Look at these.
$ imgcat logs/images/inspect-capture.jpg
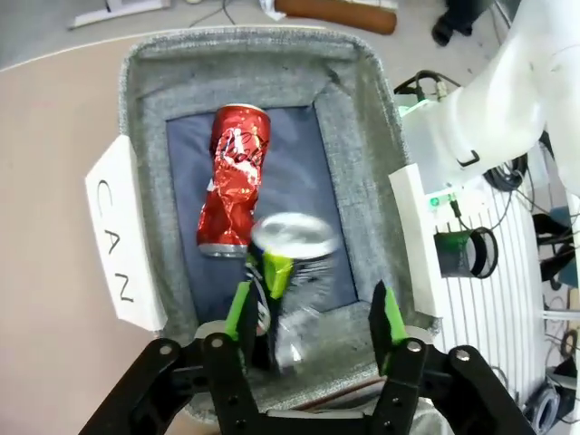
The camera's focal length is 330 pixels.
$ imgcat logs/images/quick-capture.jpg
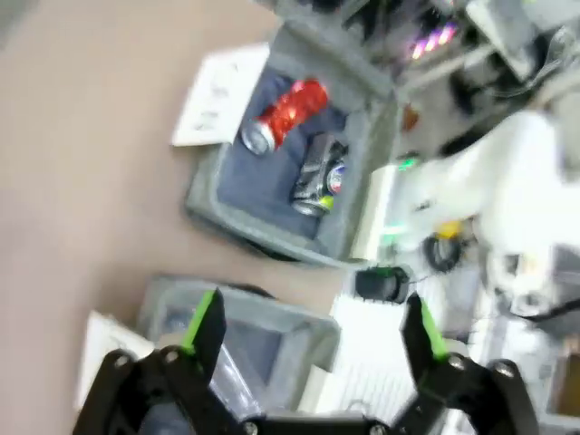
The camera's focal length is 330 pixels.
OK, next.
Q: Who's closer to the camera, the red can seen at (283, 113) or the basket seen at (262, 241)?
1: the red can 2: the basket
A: 2
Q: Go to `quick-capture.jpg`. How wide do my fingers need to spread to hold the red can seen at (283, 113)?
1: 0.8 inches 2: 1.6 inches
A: 2
